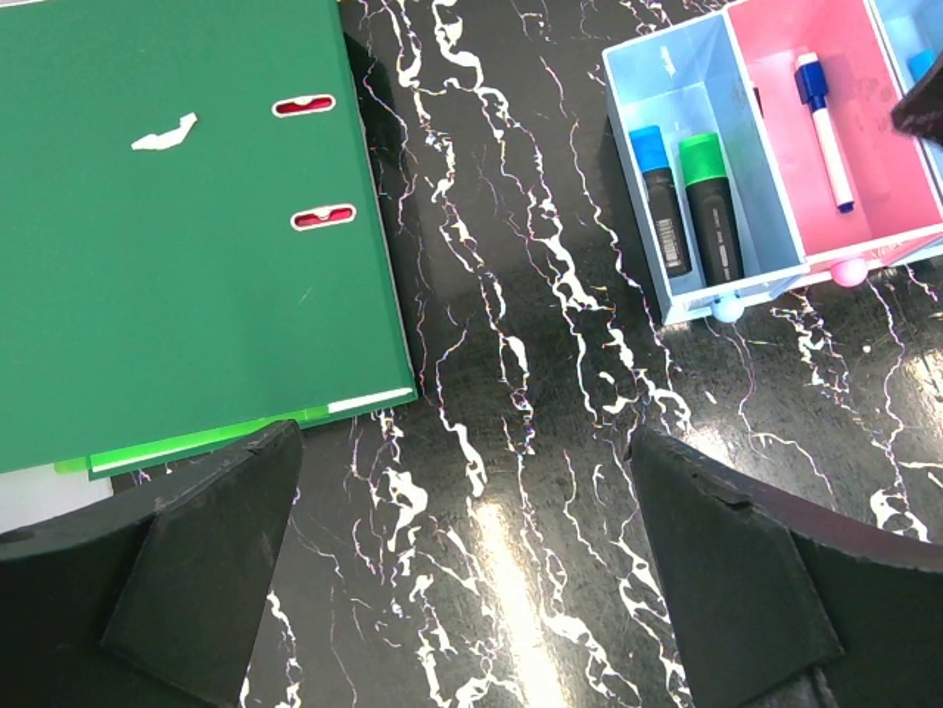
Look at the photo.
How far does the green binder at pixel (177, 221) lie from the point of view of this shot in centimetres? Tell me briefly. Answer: The camera is 36 cm from the green binder at pixel (177, 221).
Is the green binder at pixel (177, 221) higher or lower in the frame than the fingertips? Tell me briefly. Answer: The green binder at pixel (177, 221) is higher in the frame.
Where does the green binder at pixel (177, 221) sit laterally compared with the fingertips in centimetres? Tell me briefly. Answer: Close to 19 cm left.
